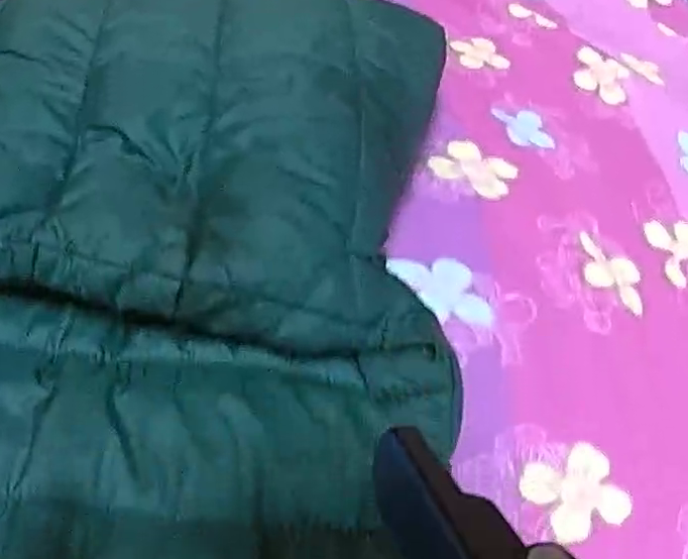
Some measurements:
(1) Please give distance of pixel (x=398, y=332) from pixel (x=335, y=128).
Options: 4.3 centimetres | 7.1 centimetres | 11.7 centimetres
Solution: 7.1 centimetres
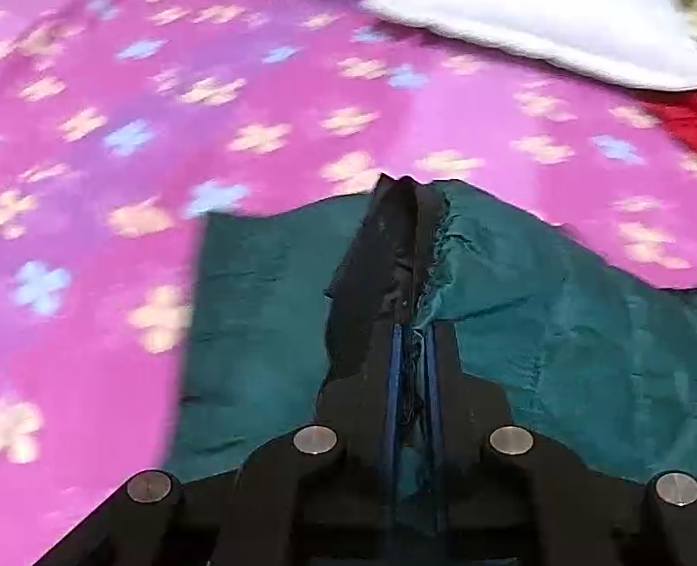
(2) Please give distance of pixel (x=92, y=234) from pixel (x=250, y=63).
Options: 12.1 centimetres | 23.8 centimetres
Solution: 23.8 centimetres
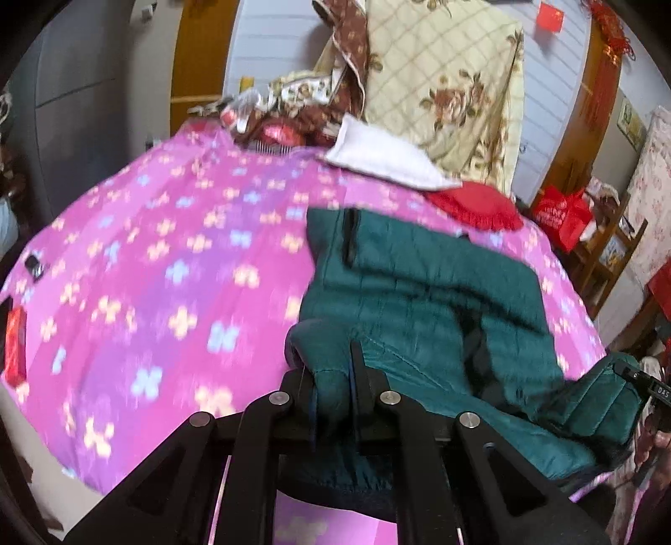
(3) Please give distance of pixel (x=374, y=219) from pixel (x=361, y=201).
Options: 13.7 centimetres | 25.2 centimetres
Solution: 25.2 centimetres
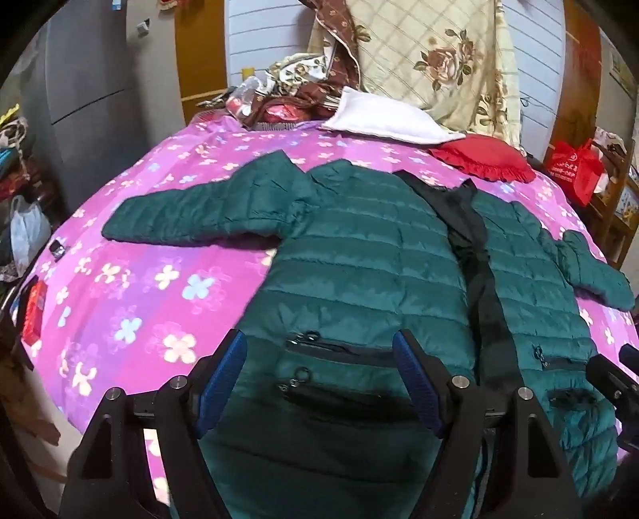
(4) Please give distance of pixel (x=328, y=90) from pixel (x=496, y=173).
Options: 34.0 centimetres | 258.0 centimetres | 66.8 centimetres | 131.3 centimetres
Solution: 66.8 centimetres
